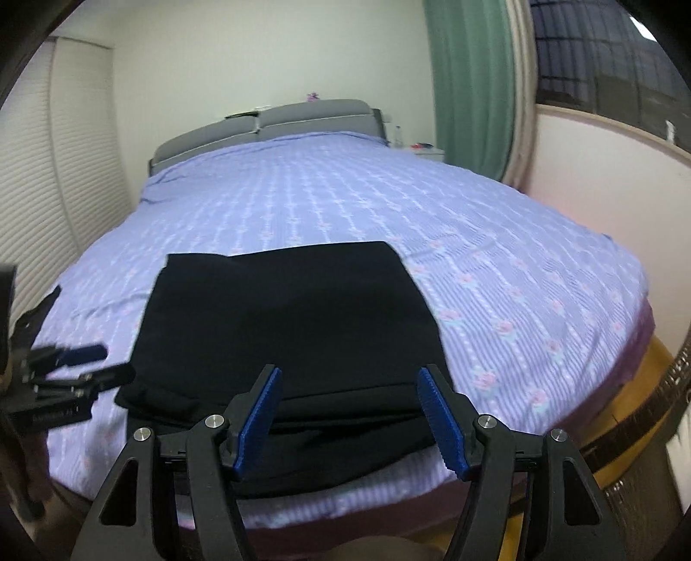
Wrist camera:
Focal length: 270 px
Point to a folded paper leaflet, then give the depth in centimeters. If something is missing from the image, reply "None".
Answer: None
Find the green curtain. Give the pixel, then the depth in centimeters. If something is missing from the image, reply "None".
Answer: <471, 82>, 134.3 cm
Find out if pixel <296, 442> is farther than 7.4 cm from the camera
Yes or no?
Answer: yes
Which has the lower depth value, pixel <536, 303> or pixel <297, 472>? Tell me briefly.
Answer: pixel <297, 472>
